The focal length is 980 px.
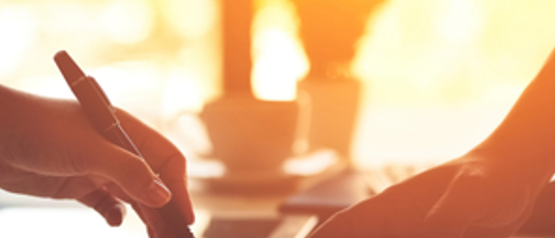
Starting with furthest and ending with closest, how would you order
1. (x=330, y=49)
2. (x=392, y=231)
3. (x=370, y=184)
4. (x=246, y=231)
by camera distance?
1. (x=330, y=49)
2. (x=370, y=184)
3. (x=246, y=231)
4. (x=392, y=231)

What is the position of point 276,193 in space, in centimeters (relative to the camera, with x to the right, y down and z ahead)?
(0, 11, 145)

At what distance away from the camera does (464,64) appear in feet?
13.2

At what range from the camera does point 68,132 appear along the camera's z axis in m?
0.90

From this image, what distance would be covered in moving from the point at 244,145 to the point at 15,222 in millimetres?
438

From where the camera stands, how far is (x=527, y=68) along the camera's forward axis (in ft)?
12.8

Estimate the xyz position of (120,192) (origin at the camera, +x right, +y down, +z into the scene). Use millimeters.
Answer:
(-158, 74, 977)

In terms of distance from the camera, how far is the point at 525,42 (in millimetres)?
3891

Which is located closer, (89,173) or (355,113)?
(89,173)

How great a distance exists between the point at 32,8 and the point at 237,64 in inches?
42.0

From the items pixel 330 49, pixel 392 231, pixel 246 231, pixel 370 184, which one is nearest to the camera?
pixel 392 231

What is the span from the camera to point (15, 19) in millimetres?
4260

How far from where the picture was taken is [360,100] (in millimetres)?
1733

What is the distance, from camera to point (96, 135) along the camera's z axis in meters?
0.90

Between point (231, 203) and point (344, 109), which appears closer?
point (231, 203)

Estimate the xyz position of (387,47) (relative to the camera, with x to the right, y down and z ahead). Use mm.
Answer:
(437, -287, 4071)

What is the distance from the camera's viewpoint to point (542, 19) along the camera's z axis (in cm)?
382

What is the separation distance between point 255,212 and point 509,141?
49 cm

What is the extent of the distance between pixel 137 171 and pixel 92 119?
0.28ft

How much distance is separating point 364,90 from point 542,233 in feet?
2.15

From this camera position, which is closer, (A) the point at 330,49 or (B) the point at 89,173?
(B) the point at 89,173

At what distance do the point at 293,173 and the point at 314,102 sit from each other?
0.26 meters

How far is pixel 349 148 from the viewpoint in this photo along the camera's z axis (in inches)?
68.2
